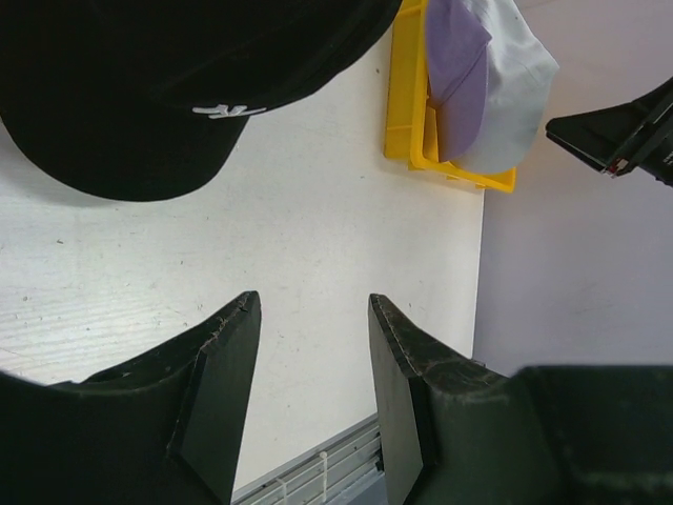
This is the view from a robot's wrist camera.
> Which image direction, left or right, takes a centred tool toward the brim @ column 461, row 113?
right
> Which side of the photo is the brim on, right or left?
right
> Hooking the hat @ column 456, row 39 and towing it leftward across the picture would take it which way, toward the centre or away from the centre?
toward the centre
> Would taping a card over the right half of the image leave the hat mostly uncovered?
no
